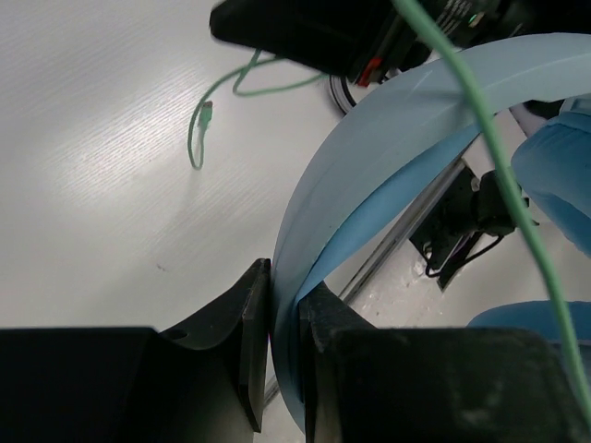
which of the arched headband at <368, 176> and the spot at pixel <302, 125> does the camera see from farther away
Answer:
spot at pixel <302, 125>
Camera-to-spot at pixel <328, 181> range? Measure in cm.
Answer:
9.9
How far from the camera would you say the spot at pixel <191, 112> is? Measure in cm.
Answer:
43.6
How much more distant than the spot at pixel <311, 260> is the spot at pixel <463, 210>? Measure in cm.
Answer:
46.1
The spot at pixel <415, 126> and the spot at pixel <367, 273>: which is further from the camera?
Answer:
spot at pixel <367, 273>
How long would a straight line from the arched headband at <368, 176> to the spot at pixel <311, 260> be? Measure in cm.
Answer:
2.8
